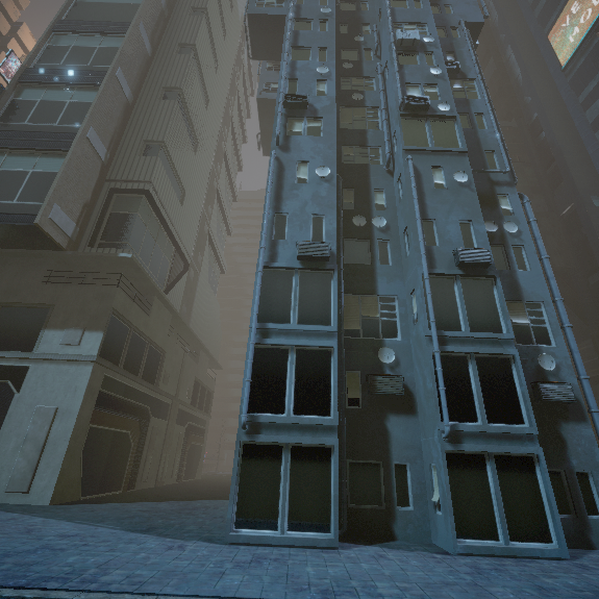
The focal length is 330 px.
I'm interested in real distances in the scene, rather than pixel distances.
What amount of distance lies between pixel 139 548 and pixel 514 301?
15.1 metres

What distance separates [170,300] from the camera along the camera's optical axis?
25.6m

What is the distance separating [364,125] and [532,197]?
22654 millimetres

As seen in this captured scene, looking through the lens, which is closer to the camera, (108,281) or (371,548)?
(371,548)

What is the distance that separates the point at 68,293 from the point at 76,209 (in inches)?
195

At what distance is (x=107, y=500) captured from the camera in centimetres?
1596

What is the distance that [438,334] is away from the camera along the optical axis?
11.3 metres

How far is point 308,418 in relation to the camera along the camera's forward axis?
1008 cm

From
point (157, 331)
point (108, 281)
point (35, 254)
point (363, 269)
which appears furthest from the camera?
point (157, 331)

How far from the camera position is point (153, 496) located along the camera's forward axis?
18.4 meters

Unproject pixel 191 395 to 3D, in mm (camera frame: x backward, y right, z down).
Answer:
(-31065, -10068, 8923)

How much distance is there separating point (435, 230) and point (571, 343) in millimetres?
6968

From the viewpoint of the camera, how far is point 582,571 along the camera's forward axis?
7.72m

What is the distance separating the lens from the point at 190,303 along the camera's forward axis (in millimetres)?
30016

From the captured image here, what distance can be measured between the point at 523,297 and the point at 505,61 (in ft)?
135

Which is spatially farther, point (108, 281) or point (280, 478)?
point (108, 281)

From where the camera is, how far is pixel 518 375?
10790 millimetres

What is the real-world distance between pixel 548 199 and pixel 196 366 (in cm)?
3647

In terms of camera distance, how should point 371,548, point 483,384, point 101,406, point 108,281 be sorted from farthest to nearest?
point 108,281 > point 101,406 > point 483,384 > point 371,548

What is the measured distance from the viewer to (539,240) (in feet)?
50.2

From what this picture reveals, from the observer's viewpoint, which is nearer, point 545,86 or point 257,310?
point 257,310

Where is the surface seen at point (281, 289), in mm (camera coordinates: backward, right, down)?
(-12280, -649, -379)

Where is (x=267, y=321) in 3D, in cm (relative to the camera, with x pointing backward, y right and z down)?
(-1171, -113, 77)
